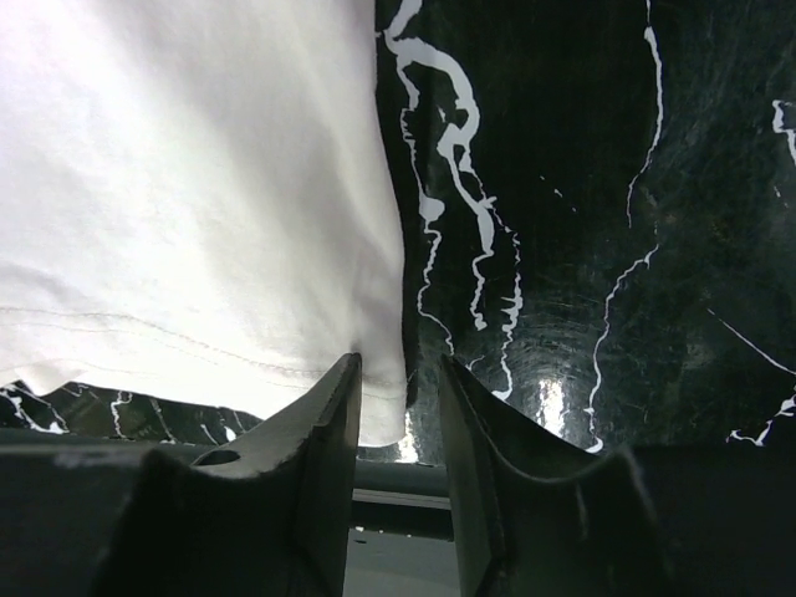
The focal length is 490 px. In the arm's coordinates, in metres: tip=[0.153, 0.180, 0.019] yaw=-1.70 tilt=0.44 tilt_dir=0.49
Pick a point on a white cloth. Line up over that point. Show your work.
White cloth: pixel (200, 226)
Where the gripper would land: (401, 358)
Offset right in the picture ≈ -0.057 m
Offset up in the picture ≈ 0.041 m
Picture right, in the arm's axes = (cos(yaw), sin(yaw)) = (cos(-1.70), sin(-1.70)) = (-0.129, -0.992)
Picture up, in the arm's axes = (-sin(yaw), cos(yaw)) = (0.992, -0.129)
Move = offset right × picture right + offset up × picture up = -0.057 × (-0.129, -0.992) + 0.041 × (0.992, -0.129) = (0.048, 0.051) m
New position = tip + move = (0.153, 0.180) + (0.048, 0.051) = (0.201, 0.231) m
Length of the move = √(0.048² + 0.051²) = 0.070 m
Already lined up (within 0.02 m)? 0.070 ≥ 0.02, so no
